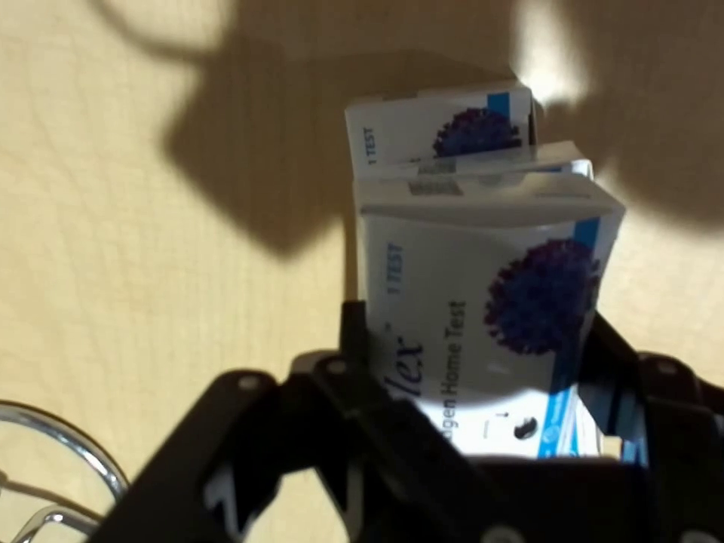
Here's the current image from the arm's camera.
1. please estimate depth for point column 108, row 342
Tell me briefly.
Looking through the camera, point column 108, row 342 is about 11.4 inches away.
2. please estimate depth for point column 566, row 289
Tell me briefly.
Looking through the camera, point column 566, row 289 is about 5.2 inches away.
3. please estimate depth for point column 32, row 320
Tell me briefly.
Looking through the camera, point column 32, row 320 is about 11.4 inches away.
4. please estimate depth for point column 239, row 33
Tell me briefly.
Looking through the camera, point column 239, row 33 is about 8.6 inches away.
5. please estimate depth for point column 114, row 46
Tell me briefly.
Looking through the camera, point column 114, row 46 is about 8.9 inches away.
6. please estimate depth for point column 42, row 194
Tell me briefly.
Looking through the camera, point column 42, row 194 is about 10.1 inches away.
